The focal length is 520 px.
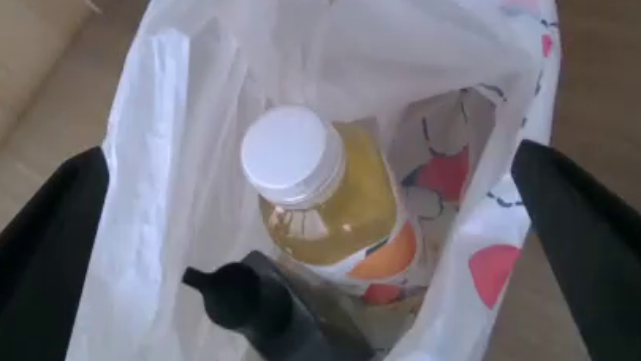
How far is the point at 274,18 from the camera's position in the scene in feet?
0.96

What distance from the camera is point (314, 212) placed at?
0.24 metres

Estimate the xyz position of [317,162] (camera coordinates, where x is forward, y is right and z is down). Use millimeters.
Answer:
(219, -2, -8)

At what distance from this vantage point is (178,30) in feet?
0.84

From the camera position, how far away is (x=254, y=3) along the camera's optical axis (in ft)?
0.92

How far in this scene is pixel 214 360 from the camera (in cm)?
31.7

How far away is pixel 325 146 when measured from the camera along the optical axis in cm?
22.0

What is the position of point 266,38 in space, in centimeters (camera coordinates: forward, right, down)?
(29.9, -3.2, -8.2)

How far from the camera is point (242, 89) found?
30.6cm

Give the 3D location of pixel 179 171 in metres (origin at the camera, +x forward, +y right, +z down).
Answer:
(0.278, -0.078, -0.005)

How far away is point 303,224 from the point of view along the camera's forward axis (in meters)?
0.24

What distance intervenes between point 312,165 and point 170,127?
0.09 metres

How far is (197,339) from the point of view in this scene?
12.40 inches
